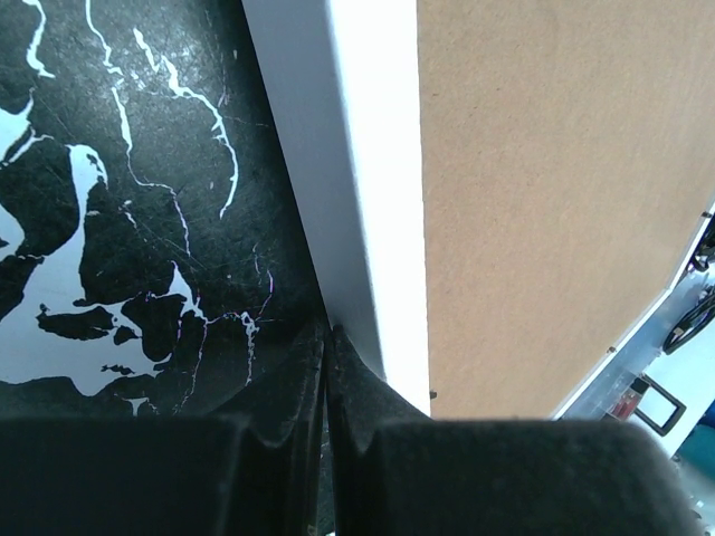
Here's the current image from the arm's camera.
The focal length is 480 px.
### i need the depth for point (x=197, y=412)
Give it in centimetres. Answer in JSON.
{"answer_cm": 13.2}

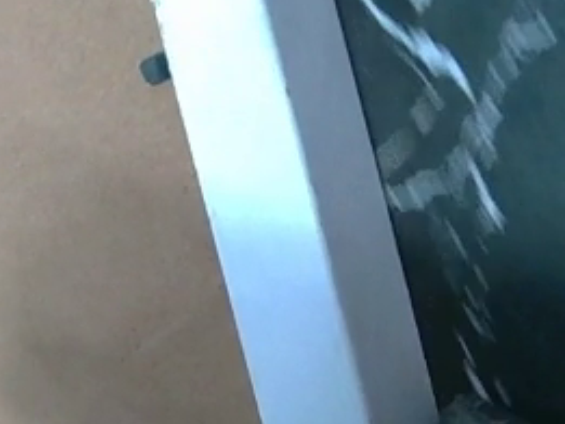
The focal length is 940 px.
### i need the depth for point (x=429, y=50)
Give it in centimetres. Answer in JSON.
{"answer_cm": 14.8}

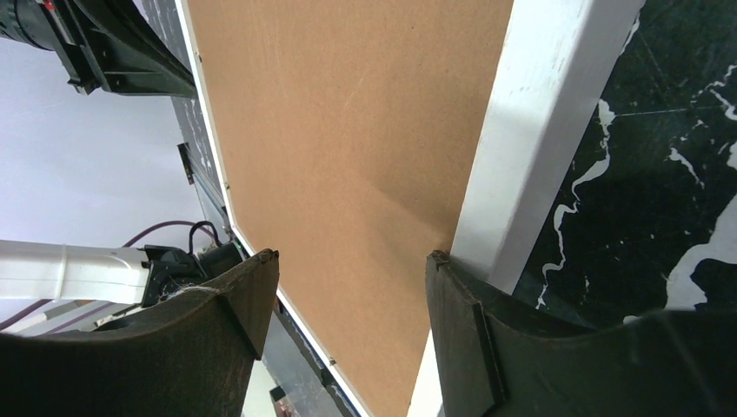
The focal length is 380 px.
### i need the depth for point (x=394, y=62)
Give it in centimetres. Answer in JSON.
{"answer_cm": 14.5}

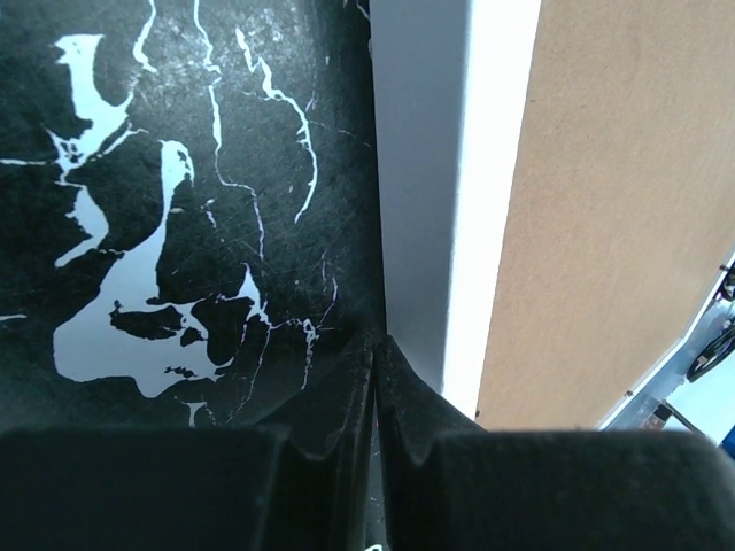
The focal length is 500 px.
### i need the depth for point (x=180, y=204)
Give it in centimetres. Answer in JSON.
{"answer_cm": 9.0}

